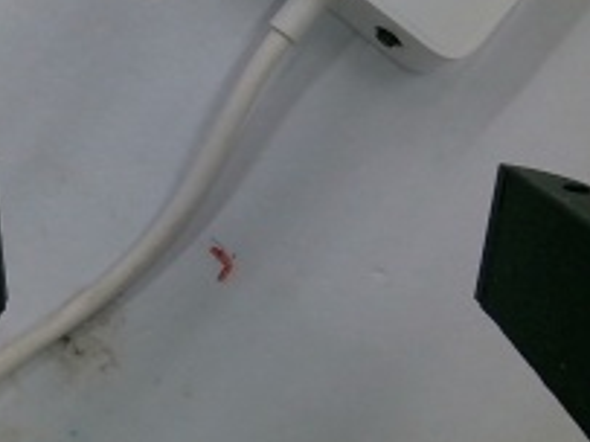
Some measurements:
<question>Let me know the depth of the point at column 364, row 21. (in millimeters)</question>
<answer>Approx. 181 millimeters</answer>
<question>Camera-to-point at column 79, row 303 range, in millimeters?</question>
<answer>Approx. 193 millimeters</answer>
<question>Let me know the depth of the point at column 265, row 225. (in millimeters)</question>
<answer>Approx. 200 millimeters</answer>
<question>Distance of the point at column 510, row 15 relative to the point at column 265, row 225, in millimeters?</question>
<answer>Approx. 97 millimeters</answer>
